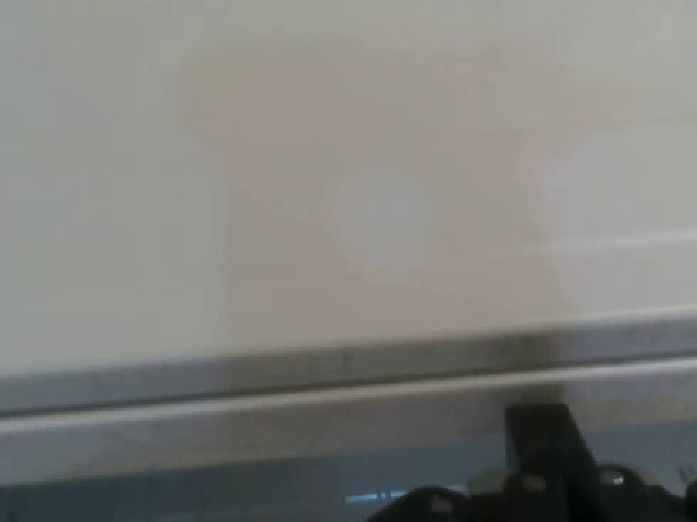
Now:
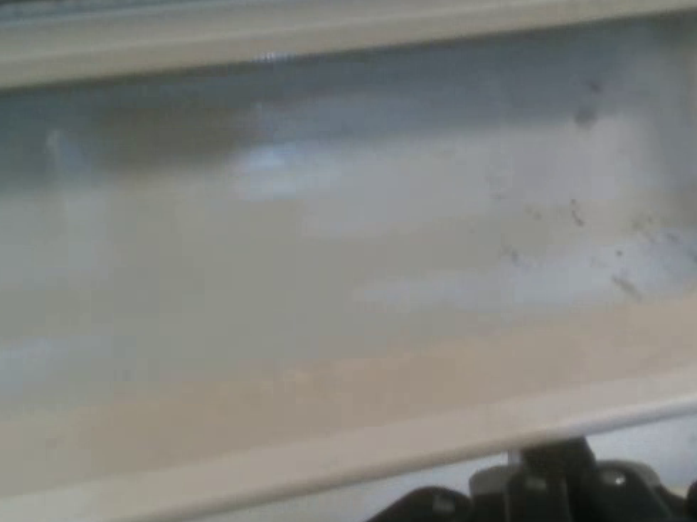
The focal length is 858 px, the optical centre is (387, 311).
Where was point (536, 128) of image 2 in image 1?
out of view
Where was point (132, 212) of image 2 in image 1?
out of view
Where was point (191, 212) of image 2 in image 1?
out of view
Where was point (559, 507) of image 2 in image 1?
on the gripper
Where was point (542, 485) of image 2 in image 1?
on the gripper
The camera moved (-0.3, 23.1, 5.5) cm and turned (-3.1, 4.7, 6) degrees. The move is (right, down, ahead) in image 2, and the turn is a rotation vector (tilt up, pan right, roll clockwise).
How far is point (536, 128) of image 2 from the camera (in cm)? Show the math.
Same point in image 1: out of view, so can't triangulate
Estimated depth ≈ 35.8 cm
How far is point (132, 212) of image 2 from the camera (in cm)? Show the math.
Same point in image 1: out of view, so can't triangulate
Estimated depth ≈ 32.3 cm
